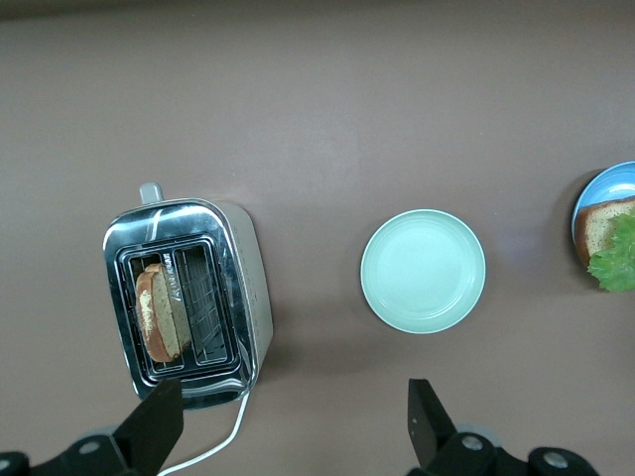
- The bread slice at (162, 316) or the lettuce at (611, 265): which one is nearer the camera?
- The bread slice
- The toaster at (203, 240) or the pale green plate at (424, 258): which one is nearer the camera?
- The toaster
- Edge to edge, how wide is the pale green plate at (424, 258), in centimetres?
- About 19.7 cm
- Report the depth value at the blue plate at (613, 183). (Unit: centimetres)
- About 60.9 cm
